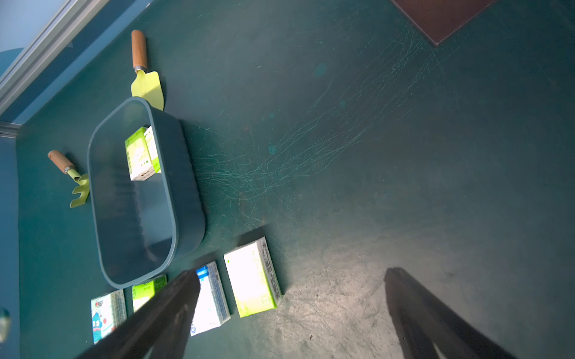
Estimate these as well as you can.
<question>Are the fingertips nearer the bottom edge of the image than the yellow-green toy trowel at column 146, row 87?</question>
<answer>Yes.</answer>
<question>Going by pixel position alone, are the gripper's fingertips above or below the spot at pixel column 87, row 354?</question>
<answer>Above.</answer>
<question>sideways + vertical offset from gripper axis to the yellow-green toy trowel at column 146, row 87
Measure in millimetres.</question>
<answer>Left by 270mm, then up by 48mm.</answer>
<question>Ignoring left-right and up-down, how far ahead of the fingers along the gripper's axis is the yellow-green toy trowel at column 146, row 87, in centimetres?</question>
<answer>34.1cm.</answer>
